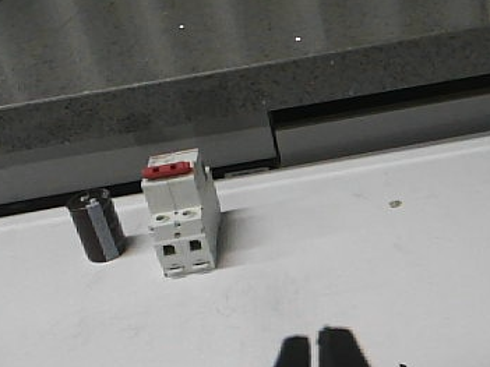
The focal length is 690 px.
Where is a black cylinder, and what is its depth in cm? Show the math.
Position in the image: (94, 214)
Edge pixels: (84, 191), (111, 258)
Size in pixels = sqrt((111 - 84)^2 + (258 - 191)^2) = 72 px
Actual size: about 5.2 cm
Depth = focal length * actual size / size in pixels = 690 * 5.2 / 72 = 49.8 cm
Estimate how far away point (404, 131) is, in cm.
58.0
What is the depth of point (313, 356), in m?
0.279
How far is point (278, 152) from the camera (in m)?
0.588
